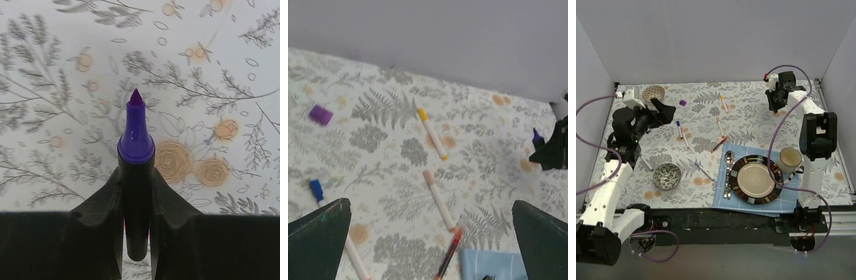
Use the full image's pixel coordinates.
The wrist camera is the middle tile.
Q: Could you estimate how far the small purple plastic cap at 320,114 is from the camera? A rough figure will do.
A: 18 in
Q: The red pen at 447,257 right of the gripper? Answer yes or no.
A: yes
Q: What's the along-axis gap between the gripper tips and the red pen at 447,257? A rough figure will do.
A: 4 in
Q: On which side, left or right, of the fingers is the small purple plastic cap at 320,114?
A: left
